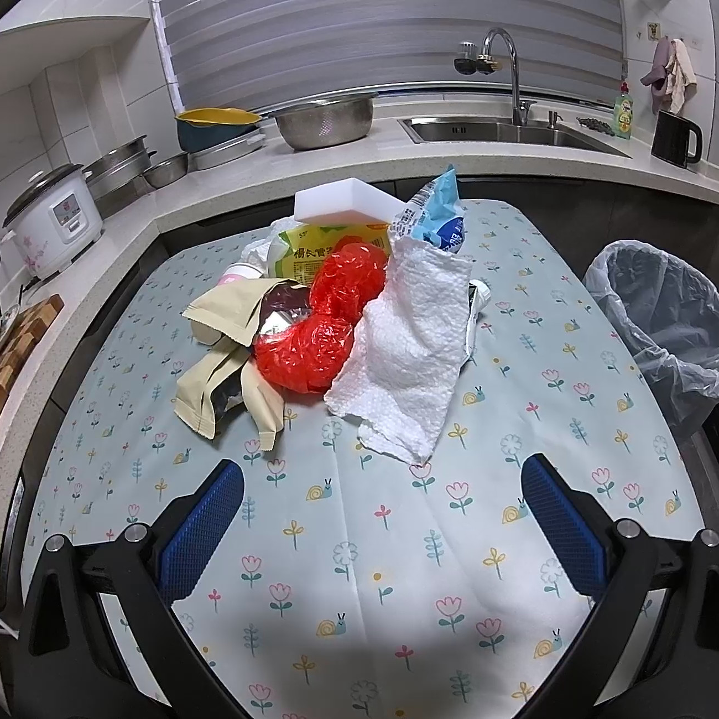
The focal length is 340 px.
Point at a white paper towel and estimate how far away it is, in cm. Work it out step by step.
Pixel: (398, 375)
Endpoints: (368, 447), (451, 253)
Size in pixels = √((451 − 368)² + (447 − 253)²) = 211 px
True size ≈ 15.1 cm
Distance = focal length × true size ÷ size in pixels = 340 × 15.1 ÷ 211 = 24.3 cm
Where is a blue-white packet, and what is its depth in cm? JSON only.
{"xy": [432, 218], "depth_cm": 27.1}
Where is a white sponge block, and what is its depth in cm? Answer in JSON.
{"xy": [349, 201], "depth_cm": 26.1}
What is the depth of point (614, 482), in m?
0.20
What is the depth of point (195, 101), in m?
0.81
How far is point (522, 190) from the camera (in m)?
0.59
